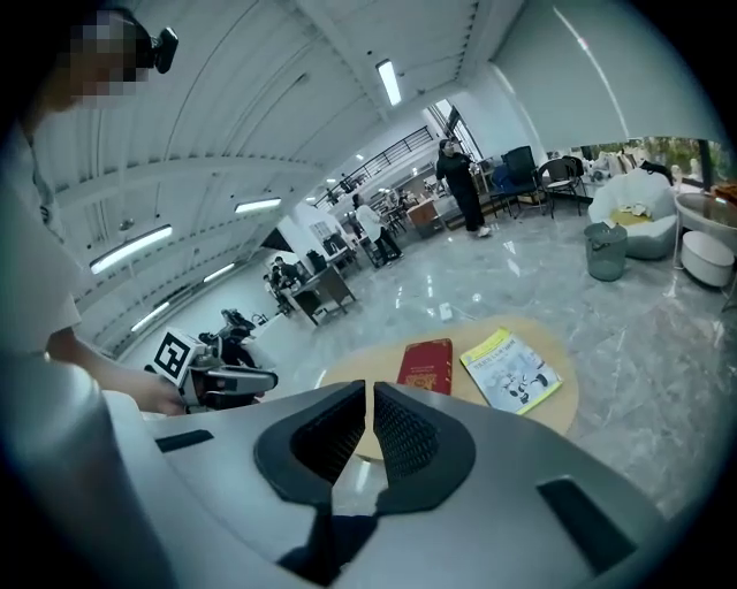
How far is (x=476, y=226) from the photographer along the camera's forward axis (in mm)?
2309

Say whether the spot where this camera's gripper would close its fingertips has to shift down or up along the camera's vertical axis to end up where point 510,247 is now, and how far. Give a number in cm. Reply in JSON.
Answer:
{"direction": "up", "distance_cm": 61.4}

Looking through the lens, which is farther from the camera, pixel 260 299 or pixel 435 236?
pixel 260 299

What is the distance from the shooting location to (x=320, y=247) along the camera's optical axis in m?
4.688

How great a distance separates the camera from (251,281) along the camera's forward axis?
16.197 feet

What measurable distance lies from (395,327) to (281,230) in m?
4.711

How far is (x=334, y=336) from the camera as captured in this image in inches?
92.54

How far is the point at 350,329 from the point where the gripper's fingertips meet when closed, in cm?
216.3

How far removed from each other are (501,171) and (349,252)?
3.747 m

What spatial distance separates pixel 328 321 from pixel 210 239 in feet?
10.940

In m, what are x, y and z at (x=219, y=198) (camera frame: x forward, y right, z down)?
(2.142, -2.489, -1.689)

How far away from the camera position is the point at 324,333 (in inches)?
103.96

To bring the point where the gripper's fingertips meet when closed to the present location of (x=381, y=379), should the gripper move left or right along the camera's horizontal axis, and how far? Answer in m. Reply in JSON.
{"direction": "right", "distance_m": 0.057}

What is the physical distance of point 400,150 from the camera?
4073mm

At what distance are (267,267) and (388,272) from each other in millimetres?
4290

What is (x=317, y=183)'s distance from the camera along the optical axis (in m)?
3.741

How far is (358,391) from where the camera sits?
0.093 meters

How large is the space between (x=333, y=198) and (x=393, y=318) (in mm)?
4337

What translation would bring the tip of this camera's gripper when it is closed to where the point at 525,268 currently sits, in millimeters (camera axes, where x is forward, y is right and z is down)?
(1090, 1352, -320)

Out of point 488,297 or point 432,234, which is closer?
point 488,297

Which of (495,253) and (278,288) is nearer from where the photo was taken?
(495,253)

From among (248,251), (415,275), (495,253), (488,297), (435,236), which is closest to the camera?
(488,297)

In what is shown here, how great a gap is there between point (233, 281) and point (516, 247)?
654.2 cm

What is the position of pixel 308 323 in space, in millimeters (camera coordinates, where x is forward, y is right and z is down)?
(3370, -1214, 484)

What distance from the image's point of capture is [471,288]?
1.465 metres

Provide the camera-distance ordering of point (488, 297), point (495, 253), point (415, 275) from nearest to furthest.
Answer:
point (488, 297) → point (495, 253) → point (415, 275)

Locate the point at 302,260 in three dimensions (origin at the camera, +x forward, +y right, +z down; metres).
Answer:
(4.906, -1.962, -1.152)
